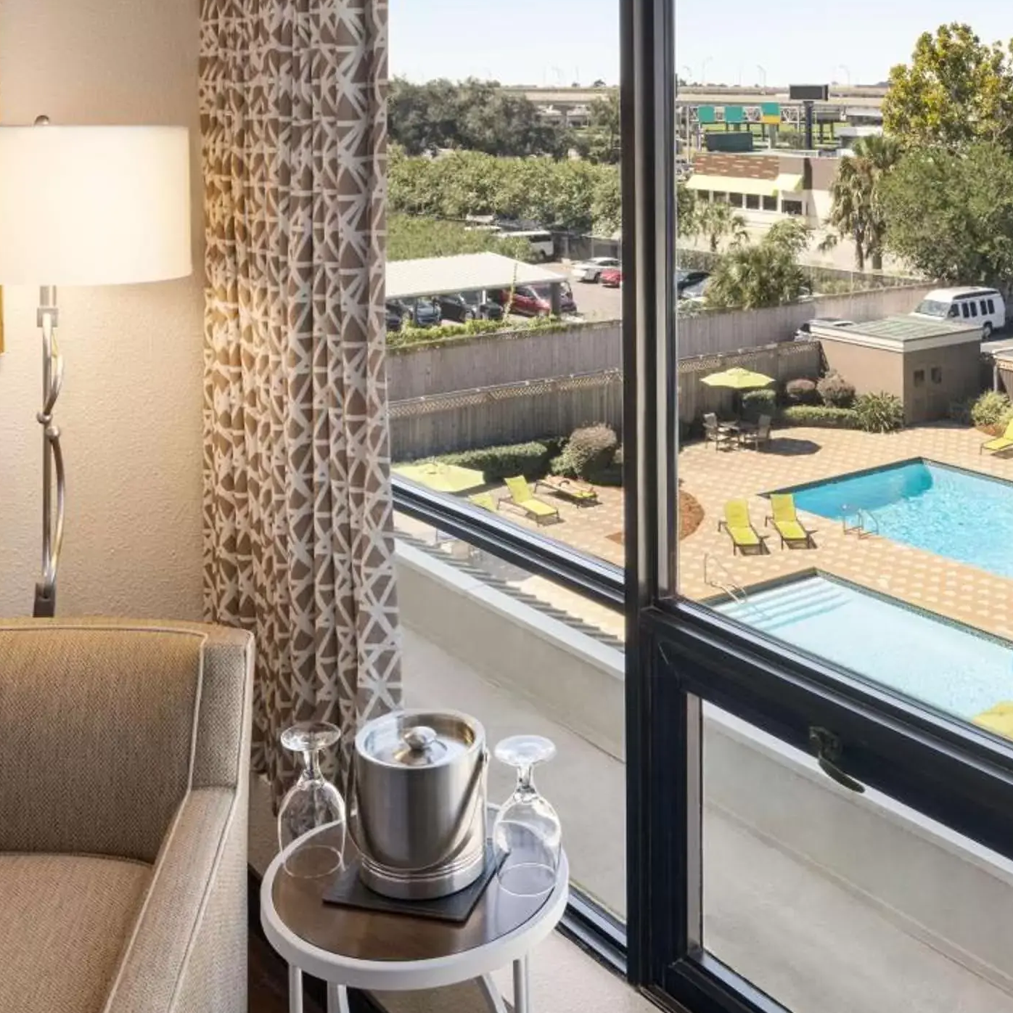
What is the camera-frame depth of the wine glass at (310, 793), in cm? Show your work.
Edges: (312, 722), (311, 879)
True span across the line of sight ≈ 19.6 cm
Span in the image = sqrt((312 - 311)^2 + (879 - 722)^2) = 157 px
Focal length ≈ 1630 px
Depth = focal length * true span / span in the image = 1630 * 19.6 / 157 = 203.5 cm
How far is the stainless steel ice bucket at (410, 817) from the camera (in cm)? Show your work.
Edges: (418, 711), (418, 900)
True span across the line of sight ≈ 21.5 cm
Span in the image = 900 - 711 = 189 px
Depth = focal length * true span / span in the image = 1630 * 21.5 / 189 = 185.4 cm
